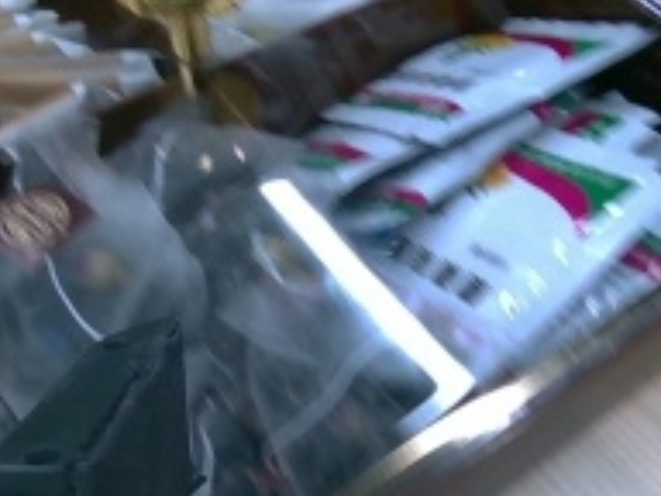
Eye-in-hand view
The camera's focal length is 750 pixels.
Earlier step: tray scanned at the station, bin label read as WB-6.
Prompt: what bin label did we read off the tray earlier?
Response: WB-6

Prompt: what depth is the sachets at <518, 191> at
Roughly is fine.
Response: 19 cm or so.

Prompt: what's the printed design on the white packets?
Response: They have curved pink and green bands with a touch of yellow-orange.

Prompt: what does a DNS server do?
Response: It translates domain names into IP addresses so computers can find each other on a network.

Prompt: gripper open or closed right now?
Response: Can't tell from this view

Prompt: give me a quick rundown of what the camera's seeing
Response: A blurry close-up of a container holding small packets, with white printed sachets on the right and clear plastic wrappers on the left and in the middle. A dark angular object sits at the lower left, and something gold-coloured pokes in at the top. A pale surface shows at the lower right.

